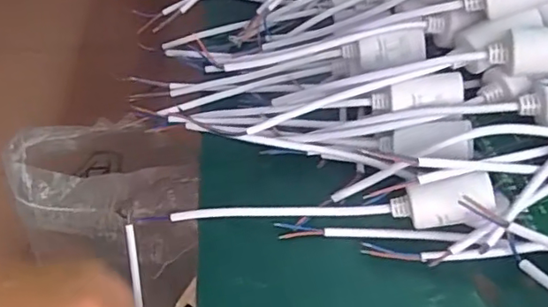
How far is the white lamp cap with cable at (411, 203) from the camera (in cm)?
33.8
